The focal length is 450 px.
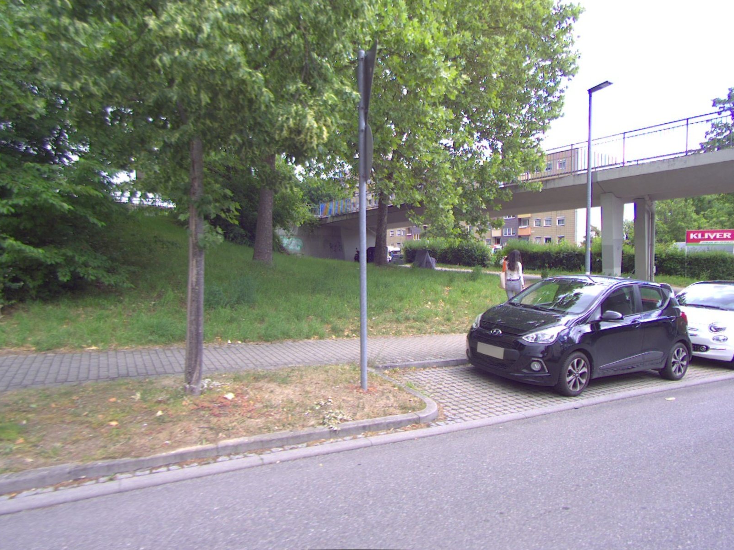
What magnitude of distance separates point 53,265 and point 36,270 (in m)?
0.41

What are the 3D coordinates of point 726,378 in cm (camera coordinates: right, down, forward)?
(556, 153, 708)

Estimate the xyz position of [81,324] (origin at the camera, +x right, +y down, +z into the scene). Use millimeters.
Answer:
(-4491, 754, 7002)

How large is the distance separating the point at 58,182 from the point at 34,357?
3.27 metres

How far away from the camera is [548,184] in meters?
19.0

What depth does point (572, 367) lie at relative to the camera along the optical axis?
583 centimetres

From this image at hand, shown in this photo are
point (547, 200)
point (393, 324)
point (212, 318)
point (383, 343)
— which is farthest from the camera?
point (547, 200)

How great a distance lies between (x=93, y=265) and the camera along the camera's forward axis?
8.69 m

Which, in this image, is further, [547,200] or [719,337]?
[547,200]

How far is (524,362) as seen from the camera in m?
5.76

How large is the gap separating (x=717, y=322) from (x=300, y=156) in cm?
795

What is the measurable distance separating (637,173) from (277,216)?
16.0m

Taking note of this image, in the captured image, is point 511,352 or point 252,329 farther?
point 252,329

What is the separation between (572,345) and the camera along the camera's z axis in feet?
19.6

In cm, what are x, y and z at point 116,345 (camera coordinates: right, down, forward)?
(-361, 98, 642)

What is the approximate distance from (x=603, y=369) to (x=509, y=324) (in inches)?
56.1

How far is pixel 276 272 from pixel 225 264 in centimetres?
146

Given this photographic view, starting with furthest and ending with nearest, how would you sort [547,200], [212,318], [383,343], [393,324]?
[547,200] > [393,324] > [212,318] > [383,343]

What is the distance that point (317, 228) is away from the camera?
33910mm

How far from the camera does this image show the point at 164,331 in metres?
7.15

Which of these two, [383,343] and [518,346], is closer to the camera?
[518,346]

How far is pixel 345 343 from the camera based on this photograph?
739 cm

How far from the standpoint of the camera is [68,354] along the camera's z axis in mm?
5734
